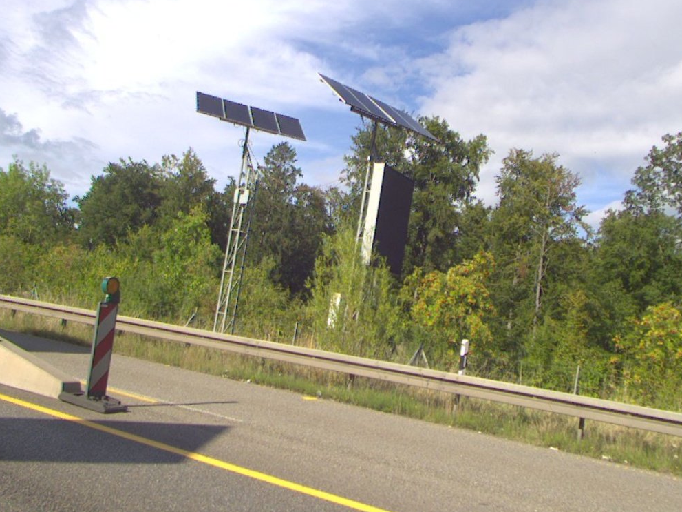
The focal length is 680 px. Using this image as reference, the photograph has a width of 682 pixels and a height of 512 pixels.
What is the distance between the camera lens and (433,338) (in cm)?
2112

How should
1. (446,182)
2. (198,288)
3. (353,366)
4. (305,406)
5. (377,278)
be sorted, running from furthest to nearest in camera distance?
1. (446,182)
2. (198,288)
3. (377,278)
4. (353,366)
5. (305,406)

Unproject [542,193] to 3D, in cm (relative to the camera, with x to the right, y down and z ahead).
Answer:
(1729, -512, 5913)

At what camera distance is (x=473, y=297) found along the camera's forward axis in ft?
74.6

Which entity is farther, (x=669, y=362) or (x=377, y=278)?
(x=669, y=362)

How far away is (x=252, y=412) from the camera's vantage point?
905 centimetres

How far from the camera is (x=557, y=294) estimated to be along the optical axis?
2142 inches

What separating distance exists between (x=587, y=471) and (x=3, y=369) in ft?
24.2

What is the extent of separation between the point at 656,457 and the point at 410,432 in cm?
340

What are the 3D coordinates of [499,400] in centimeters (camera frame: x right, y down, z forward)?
(245, 216, 1042)

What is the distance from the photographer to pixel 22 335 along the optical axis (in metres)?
14.8

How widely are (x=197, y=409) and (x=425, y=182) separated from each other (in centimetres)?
6158

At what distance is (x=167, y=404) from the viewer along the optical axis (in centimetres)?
866

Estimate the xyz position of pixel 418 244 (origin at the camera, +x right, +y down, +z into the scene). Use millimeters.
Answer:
(7810, -1019, 69353)

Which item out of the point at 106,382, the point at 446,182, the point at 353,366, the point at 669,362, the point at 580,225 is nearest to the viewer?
the point at 106,382

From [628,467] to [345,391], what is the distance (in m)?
4.70

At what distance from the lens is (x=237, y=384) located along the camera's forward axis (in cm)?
1165

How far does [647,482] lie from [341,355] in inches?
214

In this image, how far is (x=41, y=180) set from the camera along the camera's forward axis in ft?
179

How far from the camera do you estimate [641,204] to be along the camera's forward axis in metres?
63.5

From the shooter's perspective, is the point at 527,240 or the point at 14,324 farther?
the point at 527,240

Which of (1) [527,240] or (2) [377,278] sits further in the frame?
(1) [527,240]

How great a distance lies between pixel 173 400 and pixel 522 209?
62.1m
